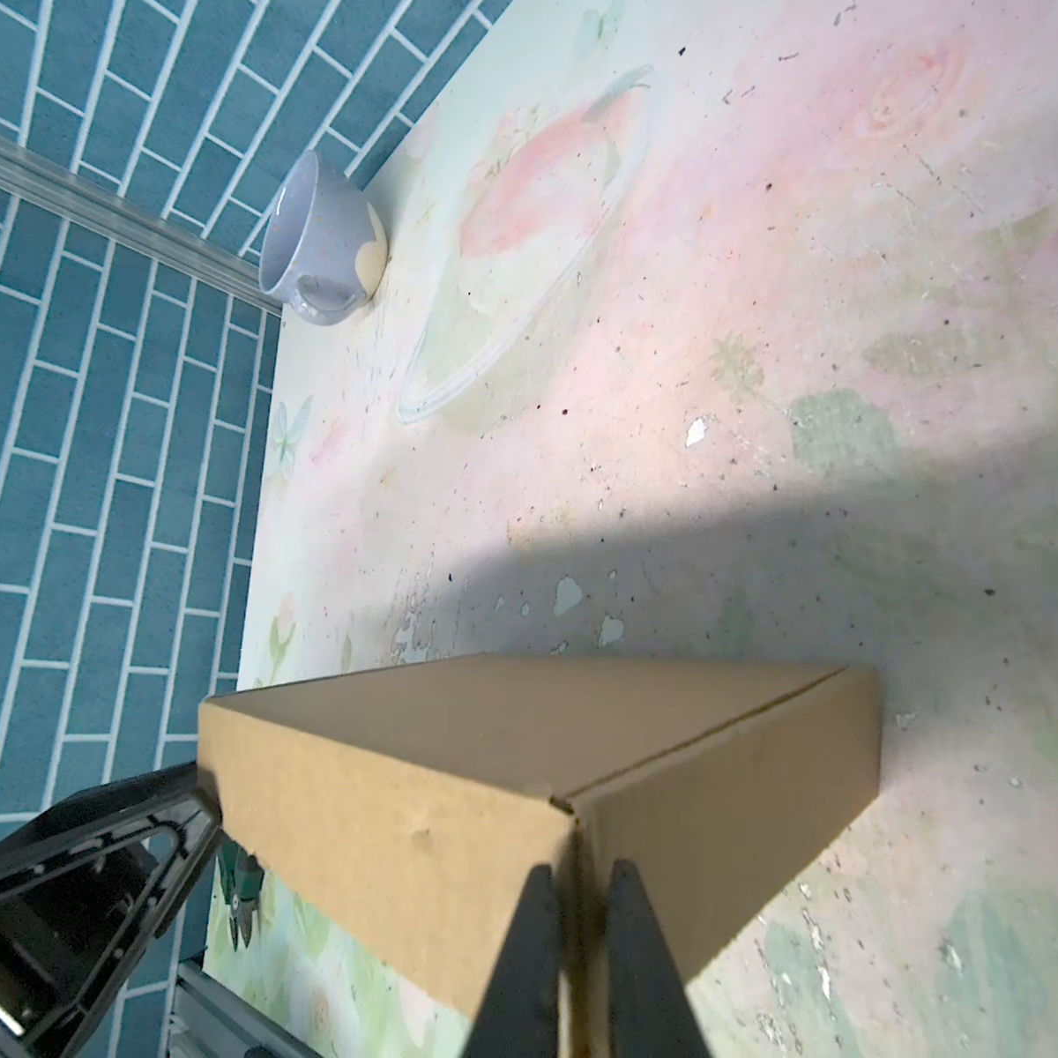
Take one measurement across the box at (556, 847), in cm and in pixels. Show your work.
Physical size ≈ 17.9 cm
Edges: (238, 841), (818, 853)
Apparent size = √((818 − 238)² + (853 − 841)²) = 580 px
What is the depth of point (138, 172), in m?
0.65
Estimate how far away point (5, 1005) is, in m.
0.18
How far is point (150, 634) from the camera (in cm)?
63.7
